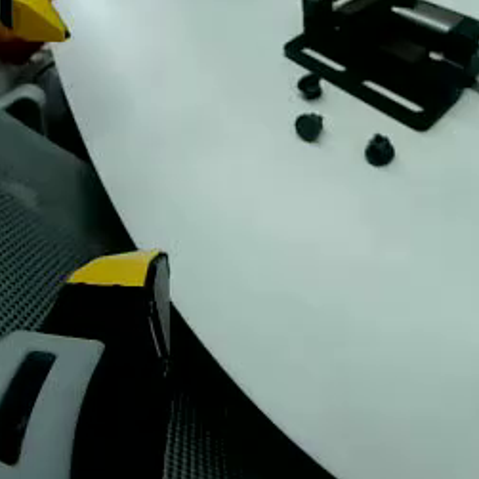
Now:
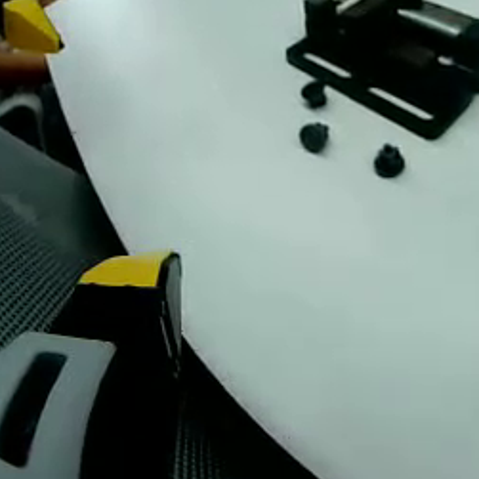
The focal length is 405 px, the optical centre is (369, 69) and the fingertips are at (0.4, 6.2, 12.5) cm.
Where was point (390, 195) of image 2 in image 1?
[383, 188]
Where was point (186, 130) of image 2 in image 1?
[185, 122]
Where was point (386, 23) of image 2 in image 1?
[380, 20]
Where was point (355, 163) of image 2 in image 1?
[349, 153]
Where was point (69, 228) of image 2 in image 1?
[73, 213]
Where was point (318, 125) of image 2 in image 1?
[312, 115]
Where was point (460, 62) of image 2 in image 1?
[450, 57]
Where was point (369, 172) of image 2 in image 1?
[362, 163]
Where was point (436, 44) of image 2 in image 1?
[426, 40]
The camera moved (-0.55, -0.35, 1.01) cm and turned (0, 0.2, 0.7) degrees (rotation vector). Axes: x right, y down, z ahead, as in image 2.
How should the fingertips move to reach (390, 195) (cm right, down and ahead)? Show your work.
In image 1: (383, 188)
Lens distortion: small
Corrected for the turn = (383, 188) rotated by (0, -0.2, -0.7) degrees = (383, 188)
Shift in x = 383 - 390 = -7 px, too small to triangulate
Depth ~ 22.1 cm
Right of the camera ~ 1.2 cm
Down from the camera ~ 7.1 cm
Offset = (right, down, depth) - fingertips = (1.2, 7.1, 22.1) - (0.4, 6.2, 12.5) = (0.8, 0.9, 9.6) cm
Is that point where the fingertips would close? no
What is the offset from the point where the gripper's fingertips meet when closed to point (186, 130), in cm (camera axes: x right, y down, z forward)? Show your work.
In image 1: (185, 122)
Lens distortion: too large to triangulate
Depth ~ 27.3 cm
Right of the camera ~ -13.5 cm
Down from the camera ~ 4.5 cm
Offset = (right, down, depth) - fingertips = (-13.5, 4.5, 27.3) - (0.4, 6.2, 12.5) = (-13.9, -1.7, 14.8) cm
Is that point where the fingertips would close? no
